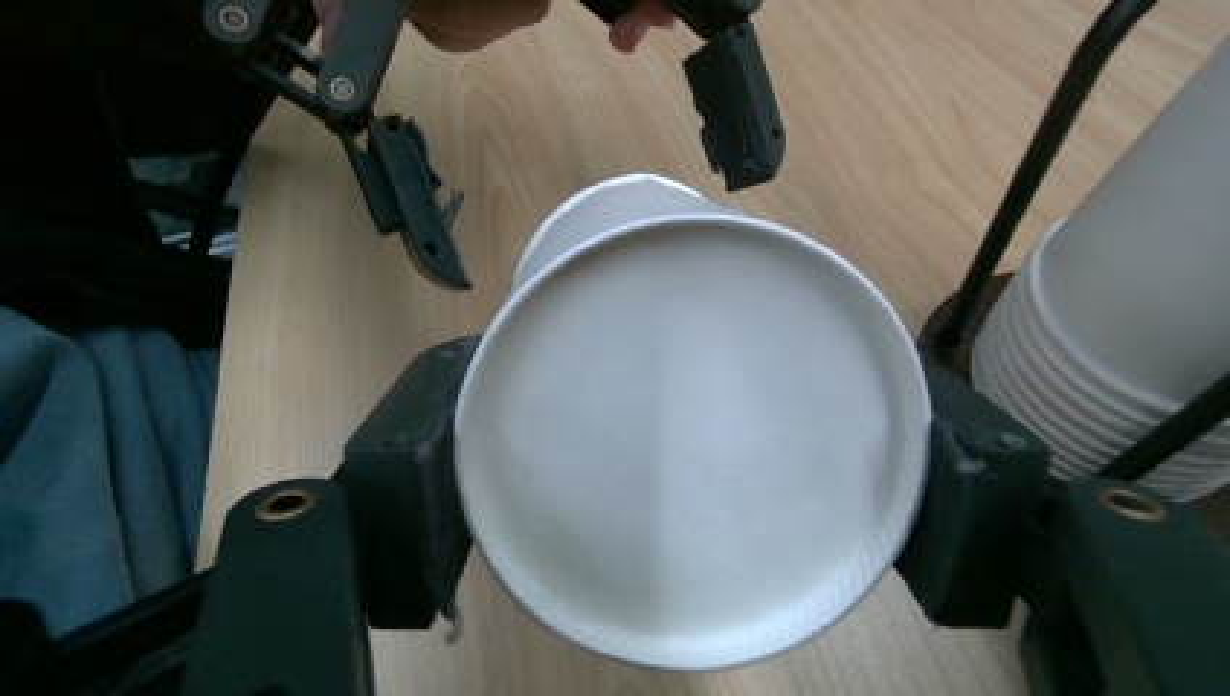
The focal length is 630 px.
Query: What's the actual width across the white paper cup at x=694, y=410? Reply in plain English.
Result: Somewhere near 2.2 in.
